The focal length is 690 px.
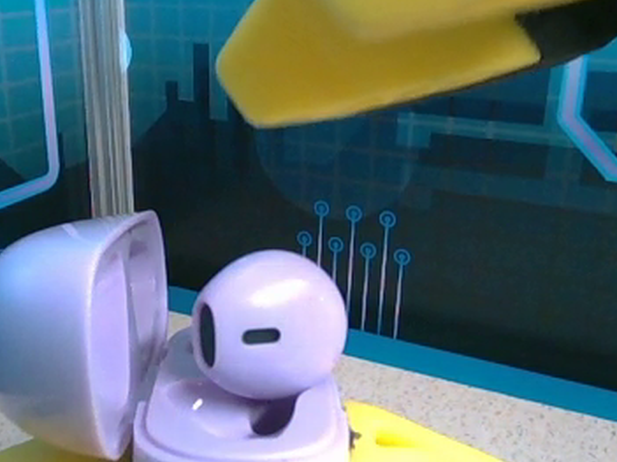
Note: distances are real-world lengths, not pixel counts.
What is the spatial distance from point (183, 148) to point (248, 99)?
68.7 cm

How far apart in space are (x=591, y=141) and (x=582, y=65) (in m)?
0.067

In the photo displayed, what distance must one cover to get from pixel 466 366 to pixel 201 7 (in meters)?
0.467

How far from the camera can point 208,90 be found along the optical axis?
0.755 metres

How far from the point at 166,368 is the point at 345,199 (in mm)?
673

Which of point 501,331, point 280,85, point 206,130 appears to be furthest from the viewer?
point 206,130

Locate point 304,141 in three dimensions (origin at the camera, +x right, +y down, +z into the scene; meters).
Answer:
(-0.005, -0.096, 0.733)

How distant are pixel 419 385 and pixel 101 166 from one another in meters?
0.443

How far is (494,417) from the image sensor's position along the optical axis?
2.082ft

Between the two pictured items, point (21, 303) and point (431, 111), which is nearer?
point (21, 303)

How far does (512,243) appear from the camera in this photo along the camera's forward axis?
687mm

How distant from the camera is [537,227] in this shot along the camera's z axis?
0.673 meters

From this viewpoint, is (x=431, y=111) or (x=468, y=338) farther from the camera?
(x=468, y=338)

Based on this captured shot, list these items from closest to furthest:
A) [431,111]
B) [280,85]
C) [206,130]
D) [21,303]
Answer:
1. [21,303]
2. [280,85]
3. [431,111]
4. [206,130]

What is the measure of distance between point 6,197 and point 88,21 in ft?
0.728

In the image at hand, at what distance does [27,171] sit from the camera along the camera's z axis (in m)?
0.718

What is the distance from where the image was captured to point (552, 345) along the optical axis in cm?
70.4

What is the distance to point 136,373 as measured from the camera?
68 millimetres

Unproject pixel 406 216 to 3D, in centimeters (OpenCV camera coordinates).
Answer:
(9.9, -1.5, 71.8)

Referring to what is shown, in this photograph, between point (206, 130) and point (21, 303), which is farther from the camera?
point (206, 130)

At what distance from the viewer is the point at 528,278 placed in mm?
692

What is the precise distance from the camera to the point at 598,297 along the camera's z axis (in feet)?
2.209

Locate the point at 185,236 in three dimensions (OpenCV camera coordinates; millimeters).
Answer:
(-153, 6, 836)
